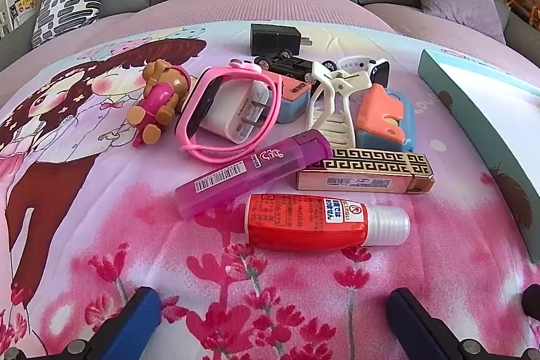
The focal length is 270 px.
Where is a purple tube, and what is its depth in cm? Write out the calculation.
Location: (252, 171)
Edges: (176, 205), (327, 139)
Apparent size = √((327 - 176)² + (205 - 139)²) = 165 px
Physical size ≈ 8.0 cm
Distance from the camera = focal length × physical size / apparent size = 270 × 8.0 / 165 = 13.1 cm
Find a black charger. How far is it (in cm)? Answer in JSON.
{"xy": [275, 38], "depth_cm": 23.0}
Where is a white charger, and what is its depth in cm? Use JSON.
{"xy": [229, 110], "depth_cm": 14.6}
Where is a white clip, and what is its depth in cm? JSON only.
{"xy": [334, 105], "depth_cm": 14.3}
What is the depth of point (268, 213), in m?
0.11
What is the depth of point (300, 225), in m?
0.11
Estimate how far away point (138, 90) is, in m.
0.21
